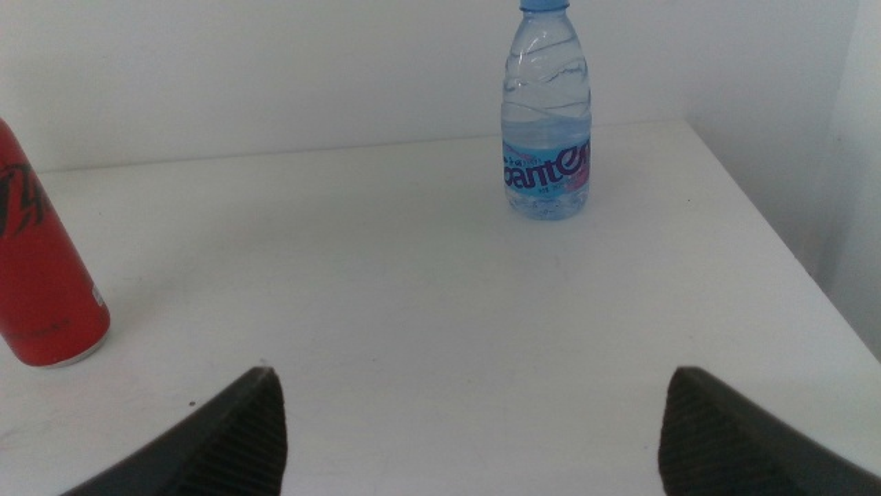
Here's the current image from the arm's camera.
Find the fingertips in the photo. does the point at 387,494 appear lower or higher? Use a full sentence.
In the photo, the point at 387,494 appears lower than the fingertips.
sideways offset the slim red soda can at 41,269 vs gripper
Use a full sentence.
Measured left/right from the fingertips, the slim red soda can at 41,269 sits 0.231m to the left.
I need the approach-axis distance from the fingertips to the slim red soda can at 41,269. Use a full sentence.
Along the tool axis, the slim red soda can at 41,269 sits beyond the tool tip by 0.224m.
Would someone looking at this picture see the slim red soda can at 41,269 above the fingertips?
Yes.
